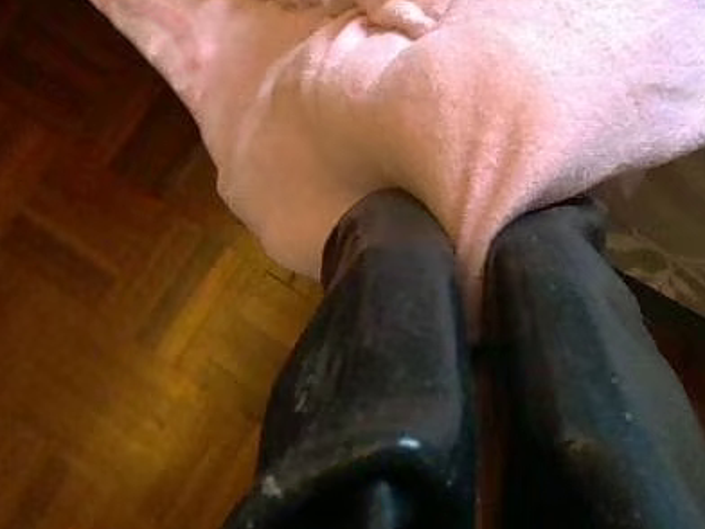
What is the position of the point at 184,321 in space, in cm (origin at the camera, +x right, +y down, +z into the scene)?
(-16.4, 5.6, 72.7)

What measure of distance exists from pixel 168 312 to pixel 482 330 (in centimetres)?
69.0

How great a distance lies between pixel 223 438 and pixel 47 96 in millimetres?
434

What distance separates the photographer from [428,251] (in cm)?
6.7

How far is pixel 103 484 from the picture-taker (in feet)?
2.33

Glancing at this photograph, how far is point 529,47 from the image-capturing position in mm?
80

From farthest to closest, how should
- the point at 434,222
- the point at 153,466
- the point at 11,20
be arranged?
the point at 11,20, the point at 153,466, the point at 434,222

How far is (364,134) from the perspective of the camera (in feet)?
0.30

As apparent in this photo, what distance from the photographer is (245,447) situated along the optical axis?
2.294 ft

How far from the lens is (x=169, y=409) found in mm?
715

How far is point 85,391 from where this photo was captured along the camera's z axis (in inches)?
28.75

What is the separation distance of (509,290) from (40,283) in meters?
0.77

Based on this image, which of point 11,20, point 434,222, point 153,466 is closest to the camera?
point 434,222

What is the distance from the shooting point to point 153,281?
73.9cm

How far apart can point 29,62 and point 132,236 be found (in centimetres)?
26.9

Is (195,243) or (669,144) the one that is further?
(195,243)

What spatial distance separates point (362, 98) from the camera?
3.63 inches

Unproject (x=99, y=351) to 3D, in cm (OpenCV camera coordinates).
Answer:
(-24.7, 8.6, 73.6)

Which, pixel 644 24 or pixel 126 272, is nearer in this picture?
pixel 644 24

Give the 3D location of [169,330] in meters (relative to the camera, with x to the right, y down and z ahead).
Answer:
(-0.178, 0.065, 0.728)

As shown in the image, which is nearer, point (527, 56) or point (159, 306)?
point (527, 56)

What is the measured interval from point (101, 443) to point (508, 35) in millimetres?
716

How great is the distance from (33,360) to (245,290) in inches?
8.69
